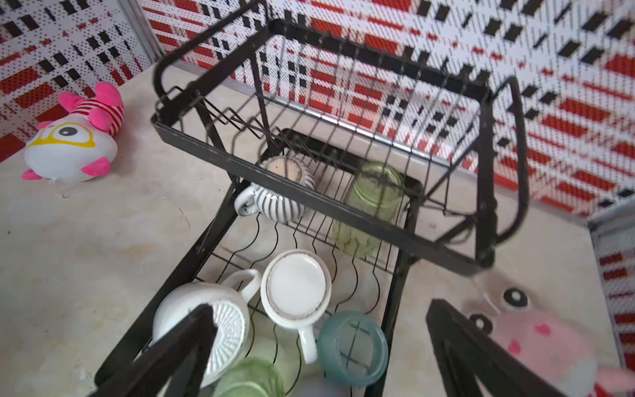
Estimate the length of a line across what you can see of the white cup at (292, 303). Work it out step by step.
True size ≈ 7.4 cm
Opposite edges: (261, 297), (324, 310)
Size in pixels = √((324 - 261)² + (310 - 297)²) = 64 px
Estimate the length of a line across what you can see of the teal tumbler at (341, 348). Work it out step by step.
True size ≈ 7.4 cm
Opposite edges: (317, 348), (388, 348)
Size in pixels = 388 - 317 = 71 px
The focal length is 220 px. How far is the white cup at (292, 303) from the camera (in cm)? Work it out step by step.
Distance = focal length · true size / size in pixels = 220 · 7.4 / 64 = 25.4 cm
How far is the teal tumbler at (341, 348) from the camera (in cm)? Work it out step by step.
Distance = focal length · true size / size in pixels = 220 · 7.4 / 71 = 22.9 cm
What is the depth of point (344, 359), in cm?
21.6
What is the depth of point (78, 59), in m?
0.530
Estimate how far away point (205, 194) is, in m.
0.428
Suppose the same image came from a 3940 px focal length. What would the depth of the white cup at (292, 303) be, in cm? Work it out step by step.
Distance = focal length · true size / size in pixels = 3940 · 7.4 / 64 = 455.6 cm
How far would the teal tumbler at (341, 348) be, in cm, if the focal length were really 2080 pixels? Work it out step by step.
Distance = focal length · true size / size in pixels = 2080 · 7.4 / 71 = 216.8 cm
